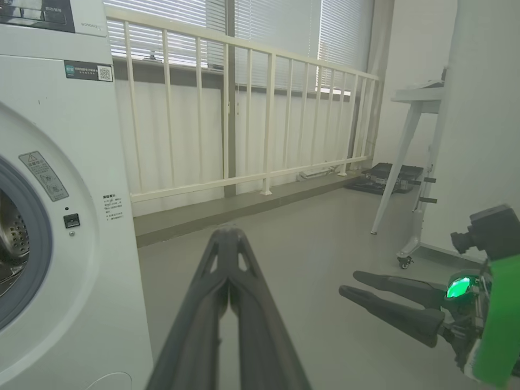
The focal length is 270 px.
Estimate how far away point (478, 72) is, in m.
0.957
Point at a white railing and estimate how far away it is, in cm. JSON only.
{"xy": [347, 155], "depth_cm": 235.2}
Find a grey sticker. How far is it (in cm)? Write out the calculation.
Pixel: (32, 158)
Opposite edges: (27, 153), (62, 198)
Apparent size = sqrt((62 - 27)**2 + (198 - 153)**2) = 57 px
Physical size ~ 7.9 cm
Distance = focal length * physical size / apparent size = 270 * 7.9 / 57 = 37.4 cm
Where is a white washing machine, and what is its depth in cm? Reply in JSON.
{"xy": [49, 261], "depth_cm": 41.8}
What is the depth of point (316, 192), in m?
2.012
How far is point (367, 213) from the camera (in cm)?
173.5
